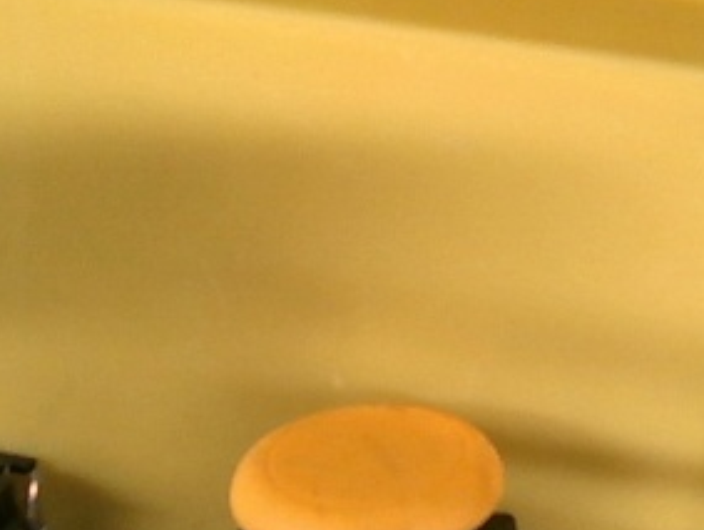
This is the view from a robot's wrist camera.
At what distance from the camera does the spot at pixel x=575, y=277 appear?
159 mm

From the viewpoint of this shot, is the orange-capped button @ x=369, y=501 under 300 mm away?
yes

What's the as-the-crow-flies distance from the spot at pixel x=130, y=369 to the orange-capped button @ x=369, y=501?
57 mm

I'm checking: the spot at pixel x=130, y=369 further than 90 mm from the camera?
yes

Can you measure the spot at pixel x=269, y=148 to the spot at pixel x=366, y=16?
27 mm

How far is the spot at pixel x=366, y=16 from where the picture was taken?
151 mm

